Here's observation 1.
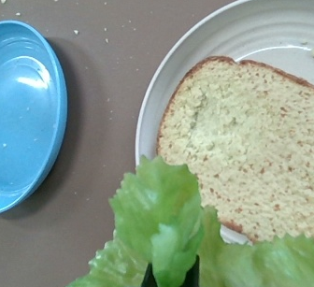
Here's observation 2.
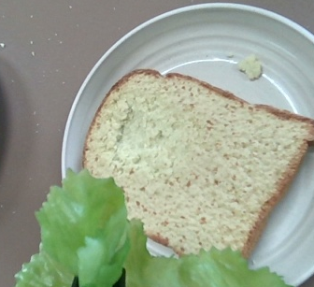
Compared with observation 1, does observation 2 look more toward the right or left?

right

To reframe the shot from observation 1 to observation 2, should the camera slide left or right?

right

